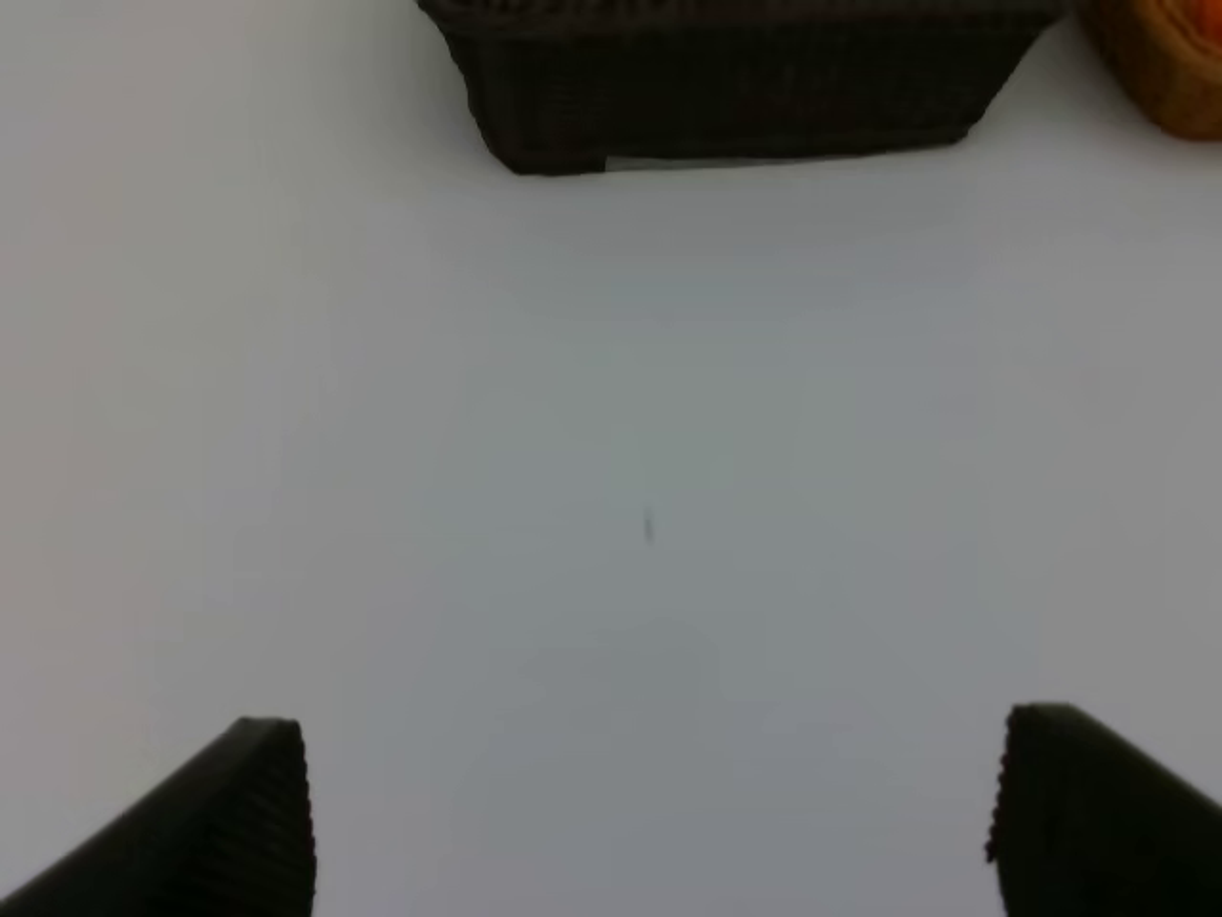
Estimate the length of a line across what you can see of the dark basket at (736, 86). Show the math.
Actual size ≈ 24.4 cm
Edge pixels: (466, 87), (999, 87)
Size in the image = 999 − 466 = 533 px
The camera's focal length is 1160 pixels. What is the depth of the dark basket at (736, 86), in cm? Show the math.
Distance = focal length × actual size / size in the image = 1160 × 24.4 / 533 = 53.1 cm
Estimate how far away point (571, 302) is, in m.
0.515
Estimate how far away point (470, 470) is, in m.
0.461
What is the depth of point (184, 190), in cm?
54.1
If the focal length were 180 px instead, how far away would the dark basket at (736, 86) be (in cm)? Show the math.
Distance = focal length × actual size / size in the image = 180 × 24.4 / 533 = 8.2 cm
